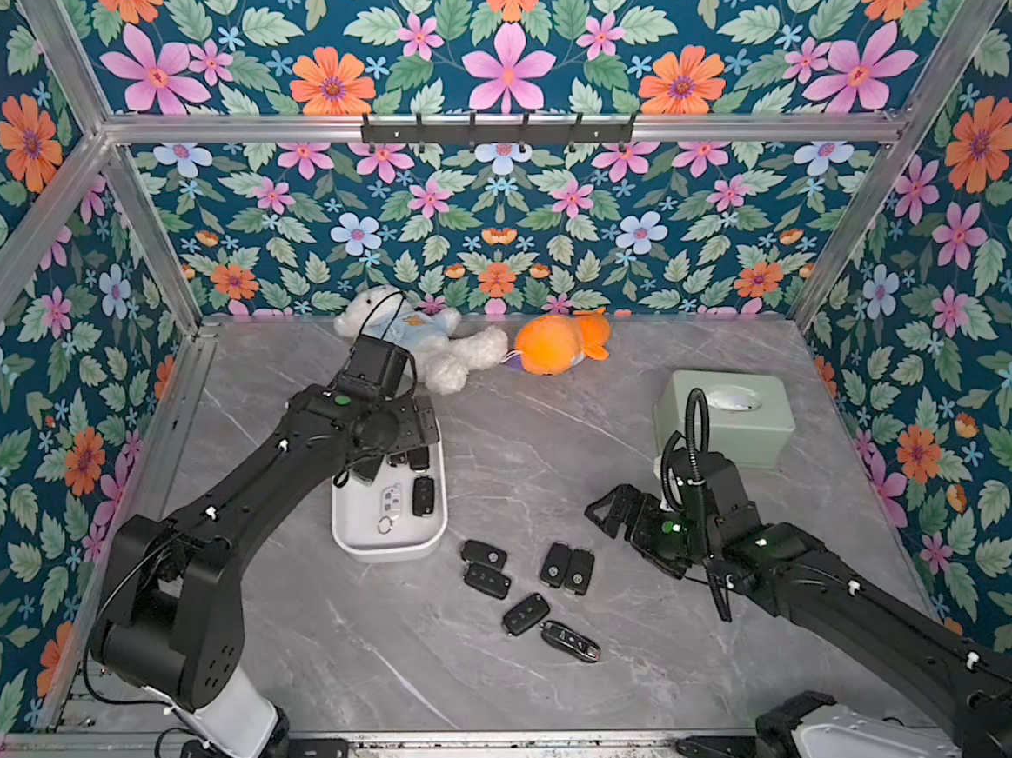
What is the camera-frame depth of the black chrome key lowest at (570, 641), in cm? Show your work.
Real span ≈ 8.6 cm
Edge pixels: (540, 624), (599, 658)
Span in pixels = √((599 - 540)² + (658 - 624)²) = 68 px
Focal length ≈ 640 px
Distance from the camera = focal length × real span / span in pixels = 640 × 8.6 / 68 = 80.9 cm
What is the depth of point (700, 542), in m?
0.676
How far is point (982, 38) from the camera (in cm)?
83.3
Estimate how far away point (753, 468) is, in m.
1.016
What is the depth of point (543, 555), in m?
0.925
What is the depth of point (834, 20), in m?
0.845
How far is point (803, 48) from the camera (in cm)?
87.3
